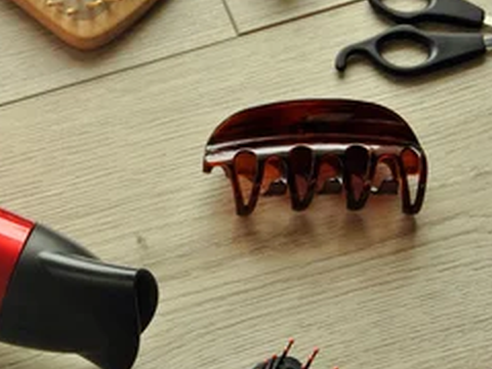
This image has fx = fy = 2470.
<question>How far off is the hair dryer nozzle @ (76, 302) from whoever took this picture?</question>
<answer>99.1 centimeters</answer>
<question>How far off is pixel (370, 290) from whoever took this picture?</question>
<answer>104.3 centimeters</answer>
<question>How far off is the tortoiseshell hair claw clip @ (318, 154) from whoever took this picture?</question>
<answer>105.1 centimeters</answer>
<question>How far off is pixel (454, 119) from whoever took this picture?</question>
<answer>107.3 centimeters</answer>
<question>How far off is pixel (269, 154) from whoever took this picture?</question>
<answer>104.9 centimeters</answer>
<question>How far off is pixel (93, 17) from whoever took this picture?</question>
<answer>109.2 centimeters</answer>
